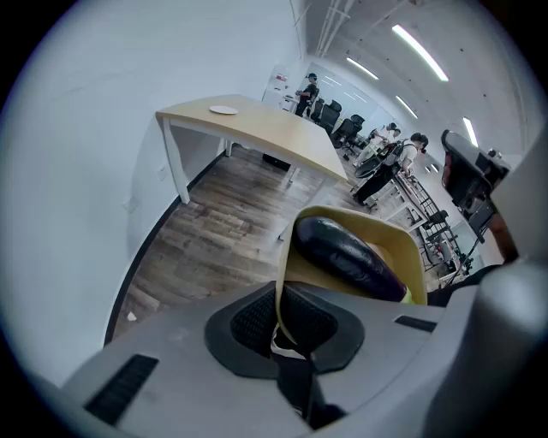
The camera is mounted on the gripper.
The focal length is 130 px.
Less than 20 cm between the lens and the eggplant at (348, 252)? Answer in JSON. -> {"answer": true}
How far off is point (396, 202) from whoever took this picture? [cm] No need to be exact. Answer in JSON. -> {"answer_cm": 300}
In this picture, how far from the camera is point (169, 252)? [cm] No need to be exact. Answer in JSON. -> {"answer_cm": 73}
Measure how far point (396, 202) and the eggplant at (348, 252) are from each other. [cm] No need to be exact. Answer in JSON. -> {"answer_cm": 458}
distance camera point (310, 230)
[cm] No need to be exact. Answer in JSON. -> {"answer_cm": 11}
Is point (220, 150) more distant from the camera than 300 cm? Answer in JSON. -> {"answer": false}
